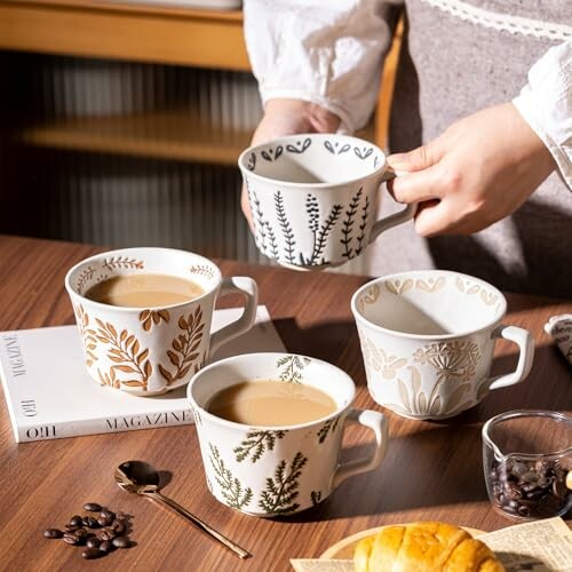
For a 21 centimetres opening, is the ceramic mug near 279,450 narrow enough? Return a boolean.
true
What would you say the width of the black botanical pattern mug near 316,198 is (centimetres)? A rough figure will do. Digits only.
9
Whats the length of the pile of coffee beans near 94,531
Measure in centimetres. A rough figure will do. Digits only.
5
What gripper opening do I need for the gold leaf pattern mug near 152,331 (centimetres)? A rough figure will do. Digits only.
9
